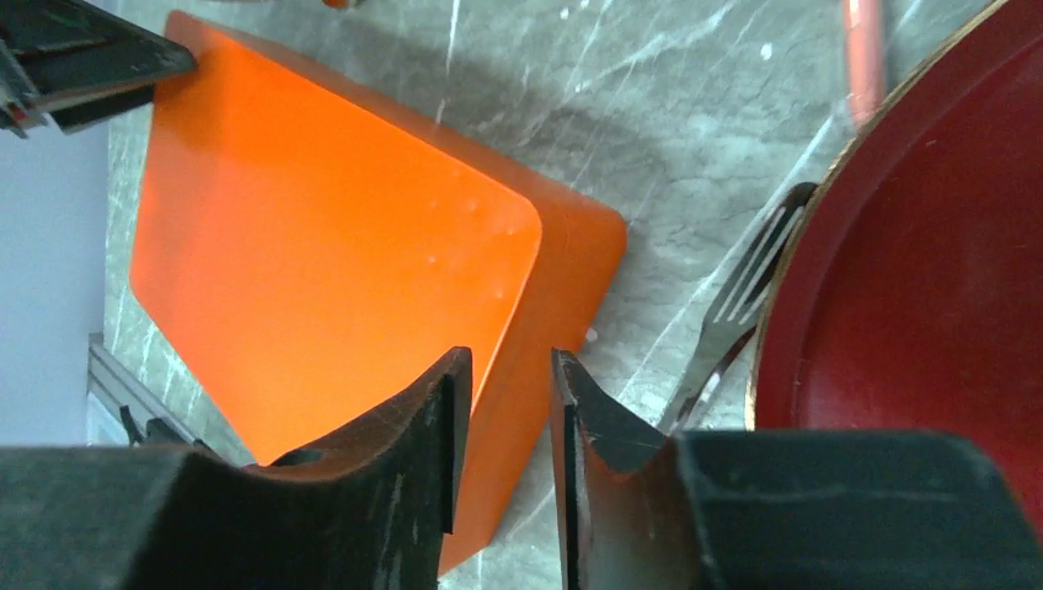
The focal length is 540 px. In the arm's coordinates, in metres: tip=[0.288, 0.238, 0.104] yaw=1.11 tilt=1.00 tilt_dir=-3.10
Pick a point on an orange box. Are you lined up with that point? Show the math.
Orange box: at (353, 245)
Where the gripper would land, going straight down: (654, 330)
Error right in the image ≈ -0.109 m
Error up in the image ≈ 0.037 m
Image right, in the arm's axes = (cos(yaw), sin(yaw)) = (cos(1.11), sin(1.11)) = (0.445, 0.896)
Image up, in the arm's axes = (-sin(yaw), cos(yaw)) = (-0.896, 0.445)
Move = error right × image right + error up × image up = -0.109 × (0.445, 0.896) + 0.037 × (-0.896, 0.445) = (-0.082, -0.081) m
New position = tip + move = (0.288, 0.238) + (-0.082, -0.081) = (0.206, 0.157) m
Distance to move = √((-0.082)² + (-0.081)²) = 0.115 m
Lined up (within 0.02 m)? 0.115 ≥ 0.02, so no
